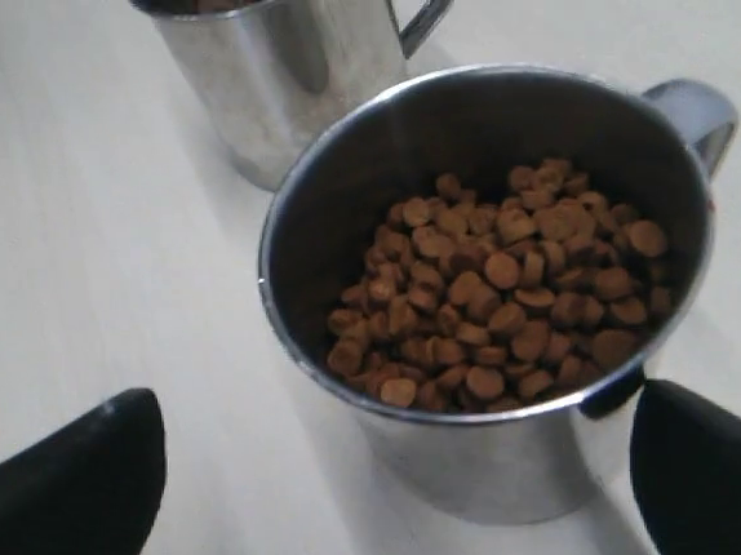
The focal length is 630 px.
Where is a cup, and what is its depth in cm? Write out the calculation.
Location: (523, 465)
Opposite edges: (285, 181), (668, 335)
Apparent size = √((668 − 285)² + (335 − 181)²) = 413 px
True size ≈ 7.6 cm
Depth = focal length × true size ÷ apparent size = 630 × 7.6 ÷ 413 = 11.6 cm
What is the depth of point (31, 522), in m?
0.08
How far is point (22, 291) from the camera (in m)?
0.25
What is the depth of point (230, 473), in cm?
18.6
